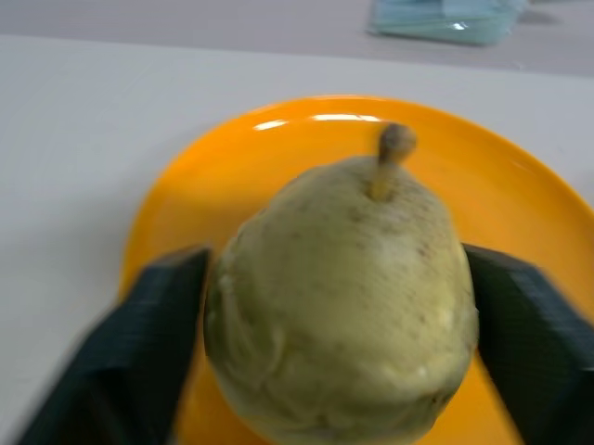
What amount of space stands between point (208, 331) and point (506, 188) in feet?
0.555

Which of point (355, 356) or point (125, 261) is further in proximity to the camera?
point (125, 261)

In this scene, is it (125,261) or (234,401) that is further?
(125,261)

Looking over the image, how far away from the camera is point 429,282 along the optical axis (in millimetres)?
68

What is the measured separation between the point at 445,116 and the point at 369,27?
0.563 ft

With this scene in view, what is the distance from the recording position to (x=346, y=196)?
0.072m

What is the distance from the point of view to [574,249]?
157 mm

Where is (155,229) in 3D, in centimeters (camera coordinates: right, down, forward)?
(-5.7, 0.2, 14.9)

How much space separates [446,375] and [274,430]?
1.39 inches

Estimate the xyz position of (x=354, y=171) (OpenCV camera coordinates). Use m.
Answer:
(0.012, -0.011, 0.077)

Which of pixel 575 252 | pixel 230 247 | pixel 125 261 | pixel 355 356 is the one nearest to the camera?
pixel 355 356

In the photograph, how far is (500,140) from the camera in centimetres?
19.2

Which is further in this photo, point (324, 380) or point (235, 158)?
point (235, 158)

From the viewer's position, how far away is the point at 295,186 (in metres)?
0.081

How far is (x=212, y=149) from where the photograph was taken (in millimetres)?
179

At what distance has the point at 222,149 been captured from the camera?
0.182m

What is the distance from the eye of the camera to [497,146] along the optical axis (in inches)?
7.63

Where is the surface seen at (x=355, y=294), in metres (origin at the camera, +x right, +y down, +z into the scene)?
(0.010, 0.012, 0.064)

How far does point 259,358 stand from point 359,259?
27 mm

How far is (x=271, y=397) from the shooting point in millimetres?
70

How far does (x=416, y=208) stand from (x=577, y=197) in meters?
0.140

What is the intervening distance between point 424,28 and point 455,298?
1.034ft

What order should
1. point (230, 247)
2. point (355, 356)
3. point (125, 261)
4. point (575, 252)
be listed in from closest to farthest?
point (355, 356)
point (230, 247)
point (125, 261)
point (575, 252)
